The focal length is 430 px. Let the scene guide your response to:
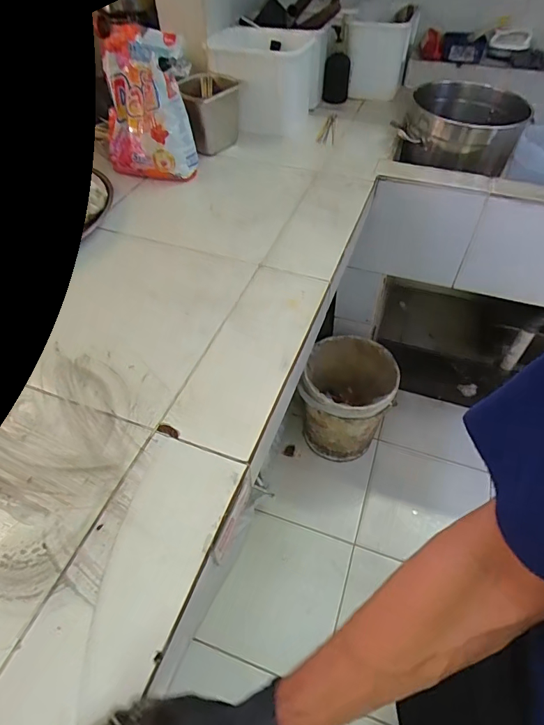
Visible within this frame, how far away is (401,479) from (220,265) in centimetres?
115.9

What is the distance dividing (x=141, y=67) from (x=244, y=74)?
46.8 centimetres

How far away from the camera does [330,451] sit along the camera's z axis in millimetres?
1548

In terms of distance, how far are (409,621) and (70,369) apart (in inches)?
23.17

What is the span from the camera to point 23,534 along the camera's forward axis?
1.700 feet

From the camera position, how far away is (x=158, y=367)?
2.264ft

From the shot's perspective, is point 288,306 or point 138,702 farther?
point 288,306

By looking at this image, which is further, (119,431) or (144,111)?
(144,111)

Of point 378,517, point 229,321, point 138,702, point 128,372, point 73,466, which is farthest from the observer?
point 378,517

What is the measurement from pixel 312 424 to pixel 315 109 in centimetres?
102.6

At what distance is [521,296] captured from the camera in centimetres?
119.6

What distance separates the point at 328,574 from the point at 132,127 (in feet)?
4.566

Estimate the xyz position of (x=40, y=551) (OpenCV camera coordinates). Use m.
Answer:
(-0.272, 0.223, 0.504)

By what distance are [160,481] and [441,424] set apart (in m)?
1.460

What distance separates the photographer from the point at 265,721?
33.8 cm

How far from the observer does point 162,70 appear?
97.5 cm

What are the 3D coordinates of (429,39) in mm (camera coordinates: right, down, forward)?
(481, -985, 1305)

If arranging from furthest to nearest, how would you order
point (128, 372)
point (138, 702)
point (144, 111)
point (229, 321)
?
point (144, 111), point (229, 321), point (128, 372), point (138, 702)

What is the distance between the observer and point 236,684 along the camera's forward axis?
1.206 m

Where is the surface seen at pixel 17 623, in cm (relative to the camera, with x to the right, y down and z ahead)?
(-27.2, 27.9, 45.8)

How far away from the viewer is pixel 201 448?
58.4 centimetres

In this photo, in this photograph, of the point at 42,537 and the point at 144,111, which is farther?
the point at 144,111

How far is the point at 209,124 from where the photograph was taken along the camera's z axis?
44.99 inches
